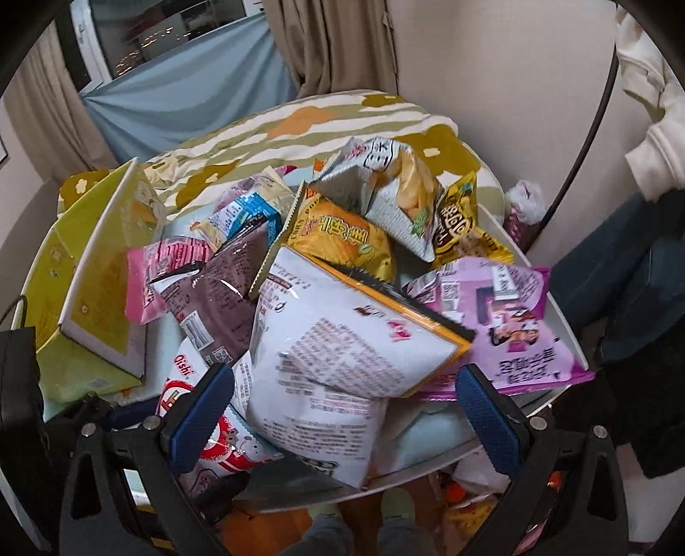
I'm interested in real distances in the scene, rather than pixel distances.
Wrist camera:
the spot at pixel (361, 299) distance from the spot at pixel (502, 347): 82 mm
the spot at pixel (275, 503) or the spot at pixel (206, 170) in front: The spot at pixel (275, 503)
the spot at pixel (280, 122) depth (from camera): 885 mm
distance from camera to the spot at pixel (339, 184): 186 mm
shallower of the spot at pixel (361, 299) and the spot at pixel (381, 181): The spot at pixel (361, 299)
the spot at pixel (275, 503) to the spot at pixel (206, 170) straight line: 997 mm
the spot at pixel (502, 347) camera range: 121 mm
